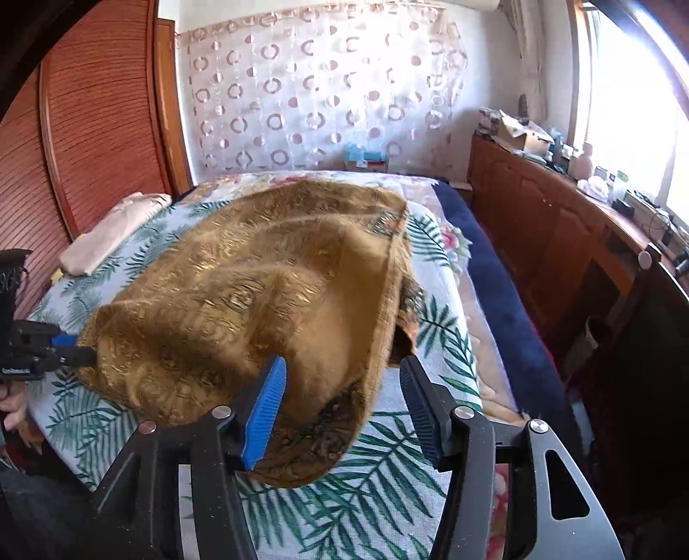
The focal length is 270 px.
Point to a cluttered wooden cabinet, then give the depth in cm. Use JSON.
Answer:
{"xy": [538, 206], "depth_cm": 103.8}

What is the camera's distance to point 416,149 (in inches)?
71.61

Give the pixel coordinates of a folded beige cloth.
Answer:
(116, 228)

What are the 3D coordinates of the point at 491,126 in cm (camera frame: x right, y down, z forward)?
(102.3, -116.1, 139.1)

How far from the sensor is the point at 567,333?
861 millimetres

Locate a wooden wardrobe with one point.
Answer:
(86, 129)

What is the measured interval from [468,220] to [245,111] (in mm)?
1891

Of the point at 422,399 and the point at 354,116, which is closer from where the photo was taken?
the point at 422,399

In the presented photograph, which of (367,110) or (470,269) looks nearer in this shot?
(470,269)

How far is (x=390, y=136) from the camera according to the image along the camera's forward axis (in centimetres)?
178.7

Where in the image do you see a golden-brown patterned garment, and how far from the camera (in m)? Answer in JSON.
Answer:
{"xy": [241, 293], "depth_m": 0.173}

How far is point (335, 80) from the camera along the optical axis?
4.970ft

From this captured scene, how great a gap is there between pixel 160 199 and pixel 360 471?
558 millimetres

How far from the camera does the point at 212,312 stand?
162mm

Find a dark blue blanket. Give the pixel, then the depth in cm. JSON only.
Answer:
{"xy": [495, 280], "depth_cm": 61.3}

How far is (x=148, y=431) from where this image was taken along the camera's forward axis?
60mm

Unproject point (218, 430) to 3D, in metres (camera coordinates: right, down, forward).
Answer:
(-0.038, 0.041, 0.067)

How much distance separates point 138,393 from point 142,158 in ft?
4.414

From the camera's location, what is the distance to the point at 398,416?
6.15 inches

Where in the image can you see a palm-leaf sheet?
(387, 474)

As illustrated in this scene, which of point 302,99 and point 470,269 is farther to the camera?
point 302,99

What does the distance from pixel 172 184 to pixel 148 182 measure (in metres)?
0.203

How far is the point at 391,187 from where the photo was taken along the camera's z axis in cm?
115.2
